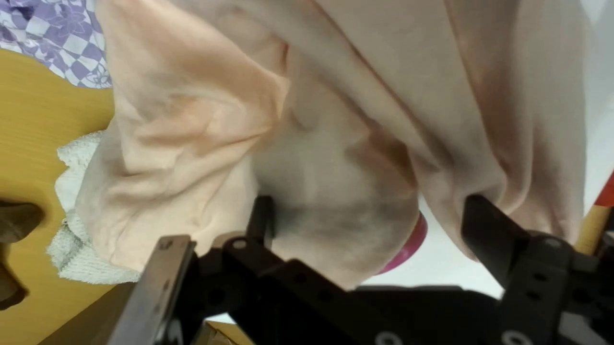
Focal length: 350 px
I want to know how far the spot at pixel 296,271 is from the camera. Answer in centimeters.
9.2 cm
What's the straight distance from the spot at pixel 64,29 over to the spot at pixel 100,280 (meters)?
0.248 m
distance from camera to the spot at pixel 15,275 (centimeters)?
47.9 cm
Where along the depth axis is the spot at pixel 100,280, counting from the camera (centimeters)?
37.4 cm
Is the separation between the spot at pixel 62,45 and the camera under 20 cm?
no
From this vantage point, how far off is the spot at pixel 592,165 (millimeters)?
188 mm
